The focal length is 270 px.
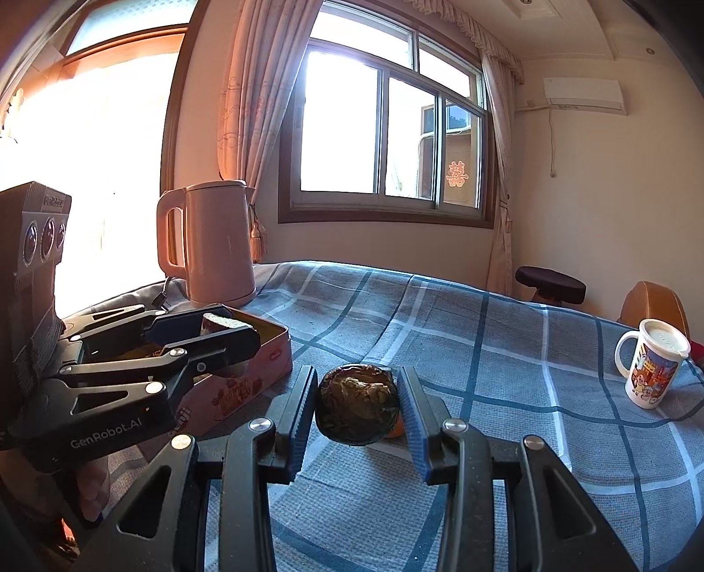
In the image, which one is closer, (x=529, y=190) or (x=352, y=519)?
(x=352, y=519)

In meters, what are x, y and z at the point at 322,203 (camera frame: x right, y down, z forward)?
(-0.168, -0.510, 1.323)

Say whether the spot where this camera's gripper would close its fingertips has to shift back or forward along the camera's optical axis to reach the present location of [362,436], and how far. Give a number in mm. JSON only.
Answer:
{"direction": "back", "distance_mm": 23}

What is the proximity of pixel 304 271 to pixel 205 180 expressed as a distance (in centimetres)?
82.5

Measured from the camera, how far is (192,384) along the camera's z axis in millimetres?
104

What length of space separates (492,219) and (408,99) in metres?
1.252

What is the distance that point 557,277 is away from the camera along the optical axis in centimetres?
162.6

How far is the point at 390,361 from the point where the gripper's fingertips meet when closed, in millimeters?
191

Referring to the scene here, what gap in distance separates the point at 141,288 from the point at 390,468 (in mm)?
561

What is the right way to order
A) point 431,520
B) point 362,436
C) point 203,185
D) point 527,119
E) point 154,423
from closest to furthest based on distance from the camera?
point 154,423
point 362,436
point 431,520
point 203,185
point 527,119

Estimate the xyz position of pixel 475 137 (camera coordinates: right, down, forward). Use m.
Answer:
(1.030, -1.423, 1.832)

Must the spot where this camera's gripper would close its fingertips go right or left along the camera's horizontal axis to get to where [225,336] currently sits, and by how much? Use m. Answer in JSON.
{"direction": "left", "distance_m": 0.066}

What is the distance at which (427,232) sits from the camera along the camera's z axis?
1722 mm

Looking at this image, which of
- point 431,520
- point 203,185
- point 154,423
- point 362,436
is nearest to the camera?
point 154,423

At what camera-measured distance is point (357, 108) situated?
49.61 inches

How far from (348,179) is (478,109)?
144.8 centimetres

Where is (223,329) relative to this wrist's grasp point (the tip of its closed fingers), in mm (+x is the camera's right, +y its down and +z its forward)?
(-72, -22, 4)

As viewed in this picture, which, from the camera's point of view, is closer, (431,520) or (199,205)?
(431,520)

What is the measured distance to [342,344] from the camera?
35.5 cm

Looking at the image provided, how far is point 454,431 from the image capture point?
7.2 cm

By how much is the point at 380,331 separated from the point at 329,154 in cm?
125.1

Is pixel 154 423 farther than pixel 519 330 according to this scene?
No

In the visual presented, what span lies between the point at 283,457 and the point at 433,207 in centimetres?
195.5

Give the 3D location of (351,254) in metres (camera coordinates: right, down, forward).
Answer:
(-0.021, -0.263, 1.458)

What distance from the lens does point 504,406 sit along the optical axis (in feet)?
0.773

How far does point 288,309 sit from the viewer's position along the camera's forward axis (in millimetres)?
441

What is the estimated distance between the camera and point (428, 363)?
31.3 centimetres
